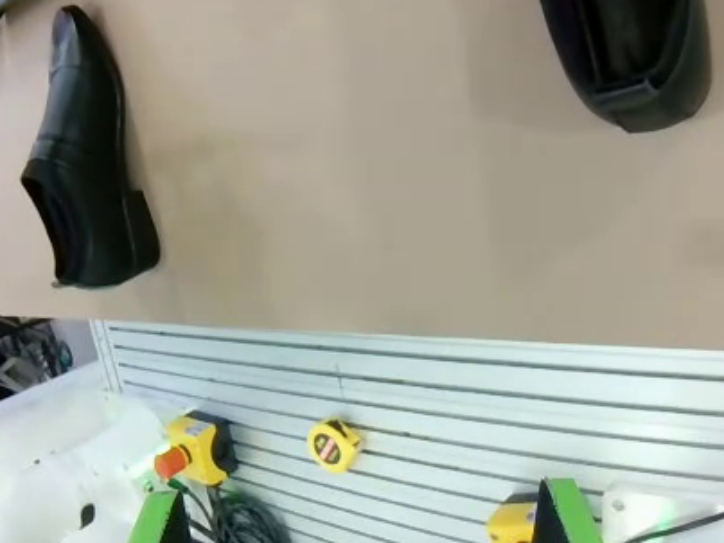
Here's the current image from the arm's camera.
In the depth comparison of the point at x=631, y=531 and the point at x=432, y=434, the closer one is the point at x=631, y=531.
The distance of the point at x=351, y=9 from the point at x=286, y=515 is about 26.2 inches.
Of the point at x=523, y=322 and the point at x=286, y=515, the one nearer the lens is the point at x=523, y=322.
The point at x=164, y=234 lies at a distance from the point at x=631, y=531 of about 20.0 inches.
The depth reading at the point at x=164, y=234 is 23.2 inches.
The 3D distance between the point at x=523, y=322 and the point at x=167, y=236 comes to 13.6 inches.
